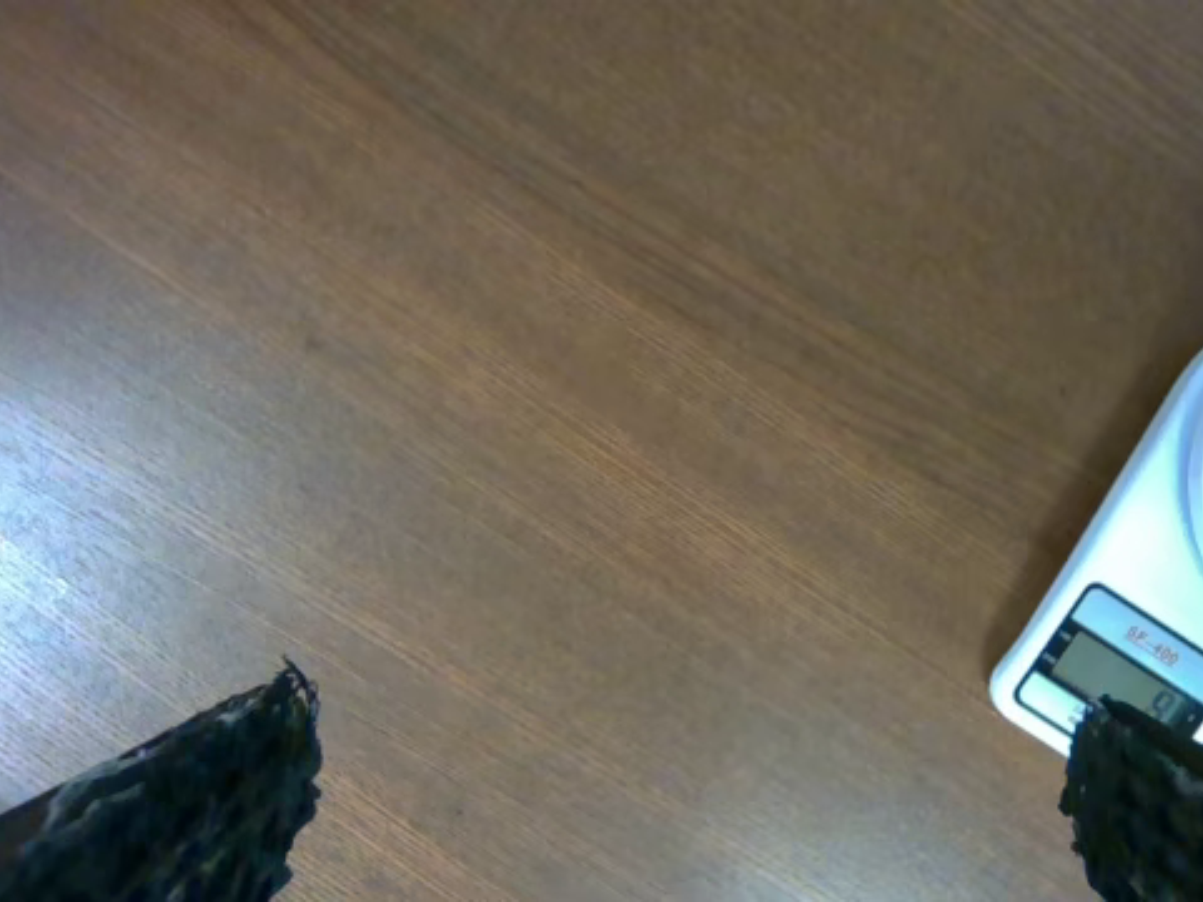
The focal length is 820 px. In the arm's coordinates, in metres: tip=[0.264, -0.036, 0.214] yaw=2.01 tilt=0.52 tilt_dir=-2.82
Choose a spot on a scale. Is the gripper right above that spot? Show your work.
Scale: at (1194, 622)
Going straight down, the gripper lands at: (667, 573)
Gap right in the picture ≈ 0.200 m
Gap up in the picture ≈ -0.017 m
Picture right, in the arm's axes = (cos(yaw), sin(yaw)) = (cos(2.01), sin(2.01)) = (-0.425, 0.905)
Picture up, in the arm's axes = (-sin(yaw), cos(yaw)) = (-0.905, -0.425)
Move = gap right · picture right + gap up · picture up = 0.200 · (-0.425, 0.905) + (-0.017) · (-0.905, -0.425) = (-0.070, 0.188) m
Target = tip + move = (0.264, -0.036) + (-0.070, 0.188) = (0.194, 0.152) m
Length of the move = √((-0.070)² + 0.188²) = 0.201 m
Lined up (within 0.02 m)? 0.201 ≥ 0.02, so no
